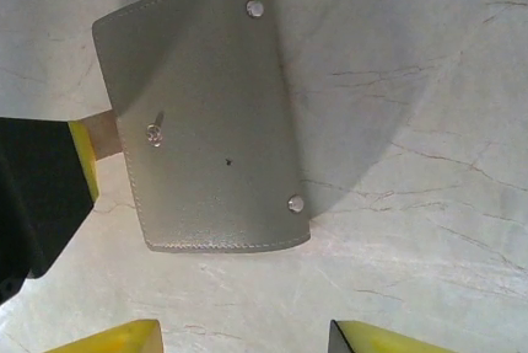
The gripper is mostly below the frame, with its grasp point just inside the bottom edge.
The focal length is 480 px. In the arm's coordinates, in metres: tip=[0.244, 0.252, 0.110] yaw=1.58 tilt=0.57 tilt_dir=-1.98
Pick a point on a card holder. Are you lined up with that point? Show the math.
Card holder: pixel (208, 112)
Spot straight below the gripper: (381, 202)
Offset right in the picture: about -0.064 m
Offset up in the picture: about 0.032 m
Picture right, in the arm's axes = (cos(yaw), sin(yaw)) = (cos(1.58), sin(1.58)) = (-0.009, 1.000)
Picture up, in the arm's axes = (-sin(yaw), cos(yaw)) = (-1.000, -0.009)
Move = offset right * picture right + offset up * picture up = -0.064 * (-0.009, 1.000) + 0.032 * (-1.000, -0.009) = (-0.031, -0.064) m
Target = tip + move = (0.244, 0.252) + (-0.031, -0.064) = (0.213, 0.188) m
Distance to move = sqrt((-0.031)^2 + (-0.064)^2) = 0.071 m
Lined up (within 0.02 m)? 0.071 >= 0.02, so no
